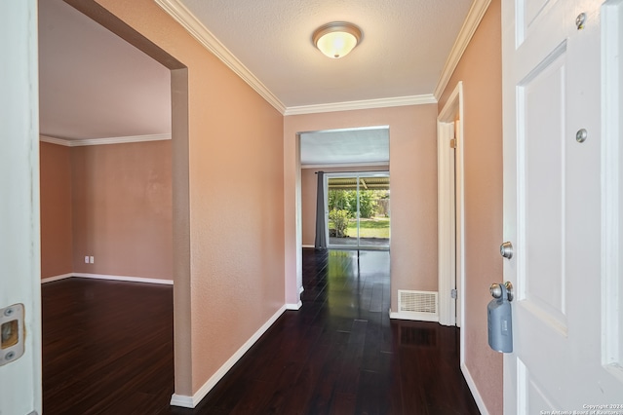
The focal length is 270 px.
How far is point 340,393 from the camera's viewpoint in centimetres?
179

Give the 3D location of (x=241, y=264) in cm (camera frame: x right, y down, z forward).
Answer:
(-59, 48, 231)

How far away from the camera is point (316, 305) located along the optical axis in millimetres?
3353

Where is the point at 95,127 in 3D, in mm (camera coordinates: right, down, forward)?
(-3043, -1130, 3854)

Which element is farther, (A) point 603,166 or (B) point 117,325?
(B) point 117,325

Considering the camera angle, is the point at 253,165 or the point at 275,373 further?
the point at 253,165

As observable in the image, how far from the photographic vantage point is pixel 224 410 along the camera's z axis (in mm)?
1652

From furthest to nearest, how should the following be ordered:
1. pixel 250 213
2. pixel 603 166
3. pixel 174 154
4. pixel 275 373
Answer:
1. pixel 250 213
2. pixel 275 373
3. pixel 174 154
4. pixel 603 166

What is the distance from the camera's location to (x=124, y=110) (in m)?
3.21

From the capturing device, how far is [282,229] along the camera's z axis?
10.6 feet

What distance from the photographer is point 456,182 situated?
2.61m

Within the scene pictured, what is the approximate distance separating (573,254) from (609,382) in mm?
237

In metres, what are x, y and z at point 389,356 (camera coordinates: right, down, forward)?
(0.63, 1.21, 2.23)

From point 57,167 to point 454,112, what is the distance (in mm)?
5873

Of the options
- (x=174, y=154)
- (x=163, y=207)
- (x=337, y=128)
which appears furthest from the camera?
(x=163, y=207)

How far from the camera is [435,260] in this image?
9.37 ft

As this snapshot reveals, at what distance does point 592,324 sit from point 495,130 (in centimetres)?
108

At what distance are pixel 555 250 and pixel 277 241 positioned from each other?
2625 mm

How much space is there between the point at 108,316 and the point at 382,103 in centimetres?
386

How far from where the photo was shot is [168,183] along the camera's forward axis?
167 inches

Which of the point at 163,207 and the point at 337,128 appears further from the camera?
the point at 163,207

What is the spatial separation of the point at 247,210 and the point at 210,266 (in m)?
0.67

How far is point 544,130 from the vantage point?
0.70 metres
